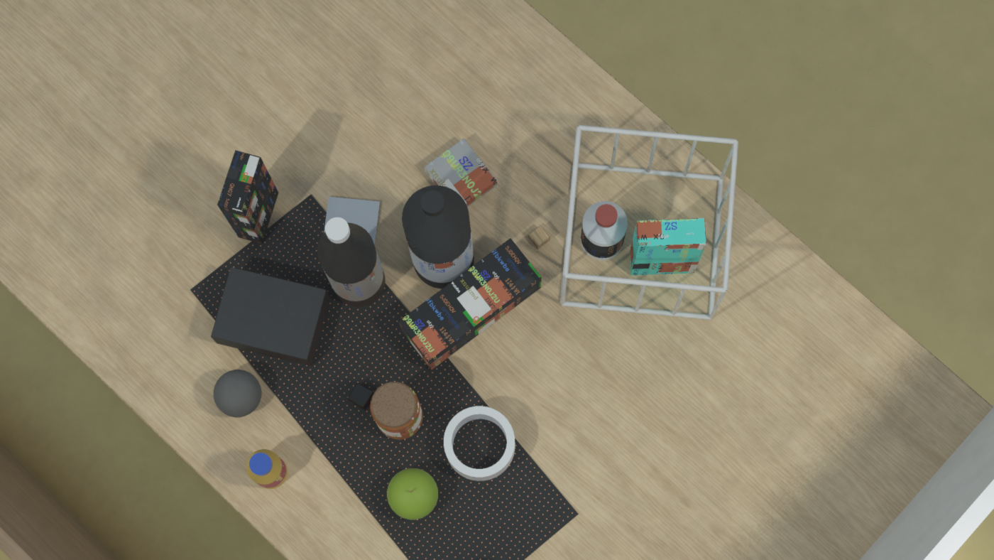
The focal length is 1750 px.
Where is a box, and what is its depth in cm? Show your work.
Pixel: (471, 303)
Opposite edges: (413, 346), (527, 261)
Span in the image = √((527 - 413)² + (346 - 261)²) = 142 px
Physical span ≈ 19.8 cm
Distance = focal length × physical span / span in the image = 1750 × 19.8 / 142 = 244.0 cm
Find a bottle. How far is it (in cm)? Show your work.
Pixel: (603, 230)
Opposite edges: (582, 227), (625, 234)
Span in the image = √((625 - 582)² + (234 - 227)²) = 44 px
Physical span ≈ 6.0 cm
Distance = focal length × physical span / span in the image = 1750 × 6.0 / 44 = 238.6 cm
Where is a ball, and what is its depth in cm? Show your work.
Pixel: (237, 393)
Opposite edges: (213, 393), (260, 393)
Span in the image = 260 - 213 = 47 px
Physical span ≈ 6.5 cm
Distance = focal length × physical span / span in the image = 1750 × 6.5 / 47 = 242.0 cm
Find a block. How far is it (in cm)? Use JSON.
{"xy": [539, 237], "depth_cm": 248.8}
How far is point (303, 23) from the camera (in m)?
2.588
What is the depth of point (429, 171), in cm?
250.7
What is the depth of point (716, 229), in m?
2.502
